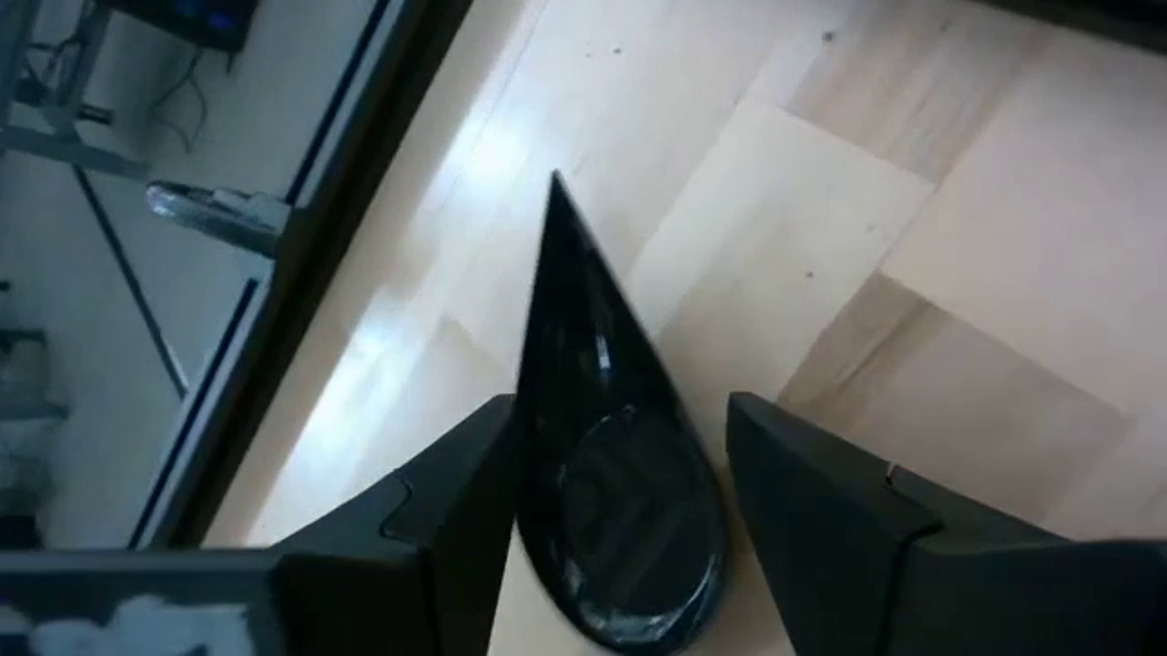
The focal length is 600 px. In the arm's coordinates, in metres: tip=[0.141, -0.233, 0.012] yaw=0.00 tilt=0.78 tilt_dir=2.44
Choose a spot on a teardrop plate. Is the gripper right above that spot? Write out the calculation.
Teardrop plate: pixel (613, 492)
Spot straight below the gripper: (674, 419)
Offset right in the image ≈ -0.013 m
Offset up in the image ≈ -0.016 m
Image right, in the arm's axes = (cos(yaw), sin(yaw)) = (cos(0.00), sin(0.00)) = (1.000, 0.000)
Image up, in the arm's axes = (-sin(yaw), cos(yaw)) = (0.000, 1.000)
Move = offset right · image right + offset up · image up = -0.013 · (1.000, 0.000) + (-0.016) · (0.000, 1.000) = (-0.013, -0.016) m
New position = tip + move = (0.141, -0.233) + (-0.013, -0.016) = (0.128, -0.249) m
Length of the move = √((-0.013)² + (-0.016)²) = 0.021 m
Lined up (within 0.02 m)? 0.021 ≥ 0.02, so no
